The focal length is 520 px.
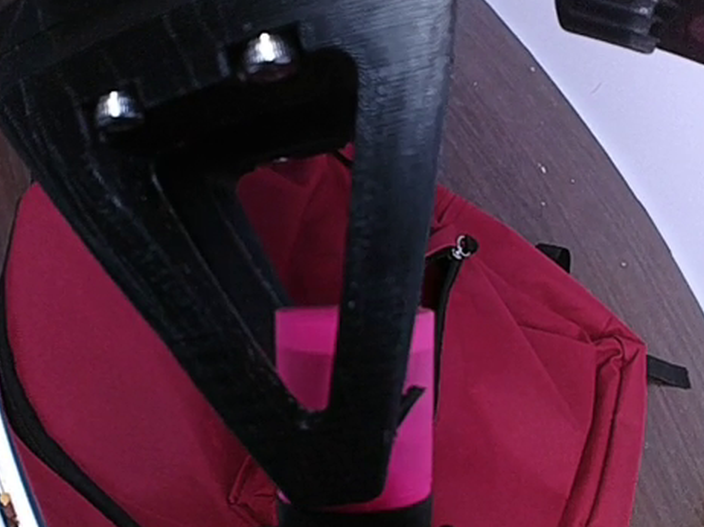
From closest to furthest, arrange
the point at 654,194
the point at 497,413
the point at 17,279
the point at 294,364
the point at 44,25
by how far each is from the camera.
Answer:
1. the point at 44,25
2. the point at 294,364
3. the point at 17,279
4. the point at 497,413
5. the point at 654,194

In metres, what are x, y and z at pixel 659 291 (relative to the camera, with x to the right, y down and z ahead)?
(0.356, 0.031, 0.527)

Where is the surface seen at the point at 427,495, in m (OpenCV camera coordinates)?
(0.013, 0.039, 0.081)

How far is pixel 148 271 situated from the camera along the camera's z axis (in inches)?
2.60

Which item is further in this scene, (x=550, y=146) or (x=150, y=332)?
(x=550, y=146)

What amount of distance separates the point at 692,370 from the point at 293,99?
59.6 centimetres

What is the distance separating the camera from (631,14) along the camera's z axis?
0.074m

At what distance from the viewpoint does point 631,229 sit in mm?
564

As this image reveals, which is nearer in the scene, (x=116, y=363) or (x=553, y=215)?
(x=116, y=363)

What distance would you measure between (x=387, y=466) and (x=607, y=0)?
0.083 m

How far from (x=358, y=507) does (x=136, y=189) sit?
0.058m

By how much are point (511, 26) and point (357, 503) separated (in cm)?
81.1

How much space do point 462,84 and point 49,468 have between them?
531 millimetres

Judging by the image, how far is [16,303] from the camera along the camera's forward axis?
0.626 feet

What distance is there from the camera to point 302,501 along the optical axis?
73 mm

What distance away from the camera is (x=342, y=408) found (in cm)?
6.8

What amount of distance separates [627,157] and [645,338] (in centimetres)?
28.5

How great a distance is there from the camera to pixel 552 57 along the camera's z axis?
27.04 inches

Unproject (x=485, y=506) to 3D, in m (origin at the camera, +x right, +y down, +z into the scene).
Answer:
(0.071, 0.128, 0.247)

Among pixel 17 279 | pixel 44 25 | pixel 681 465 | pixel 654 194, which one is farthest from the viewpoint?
pixel 654 194

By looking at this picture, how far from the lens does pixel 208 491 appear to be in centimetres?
19.4

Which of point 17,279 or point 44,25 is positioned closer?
point 44,25

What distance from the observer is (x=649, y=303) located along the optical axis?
19.92 inches
